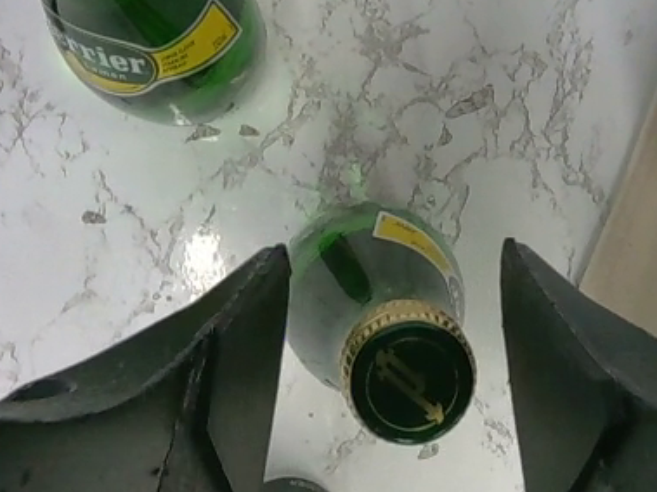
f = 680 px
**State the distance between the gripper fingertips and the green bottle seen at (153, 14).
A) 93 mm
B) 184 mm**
A)

